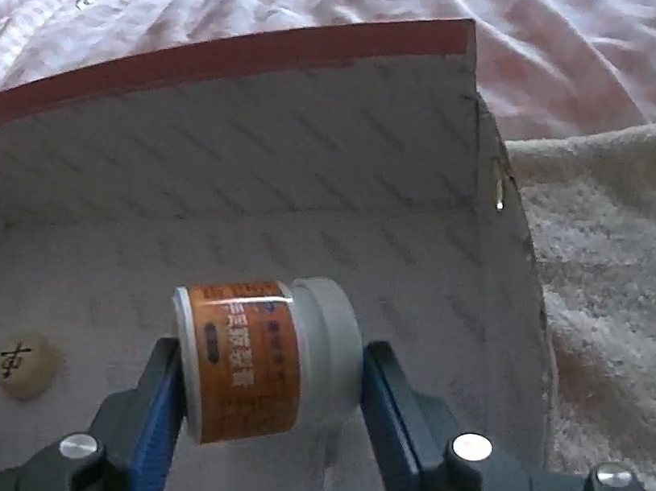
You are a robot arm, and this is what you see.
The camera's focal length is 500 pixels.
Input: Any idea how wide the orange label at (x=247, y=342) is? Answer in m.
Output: about 0.022 metres
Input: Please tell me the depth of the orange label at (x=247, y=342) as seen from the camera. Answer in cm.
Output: about 10.7 centimetres
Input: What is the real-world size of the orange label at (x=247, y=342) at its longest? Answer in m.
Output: about 0.036 metres
